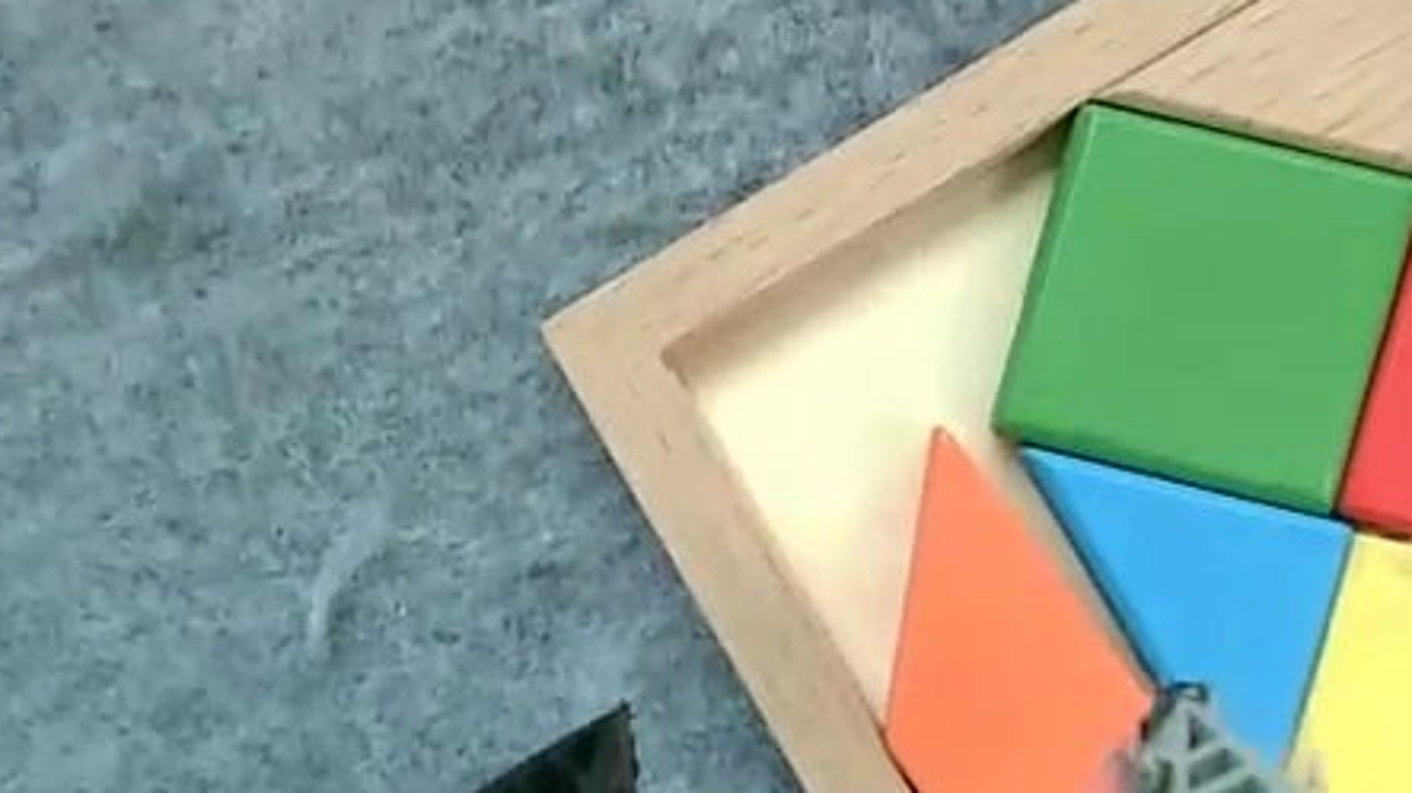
(1) Where, left or right, would the green square be in a top-bottom flipped copy of the picture?
Solution: Right.
(2) Swinging the camera to the left, is the green square lost from view later or earlier than the middle of the current shot?
Solution: Earlier.
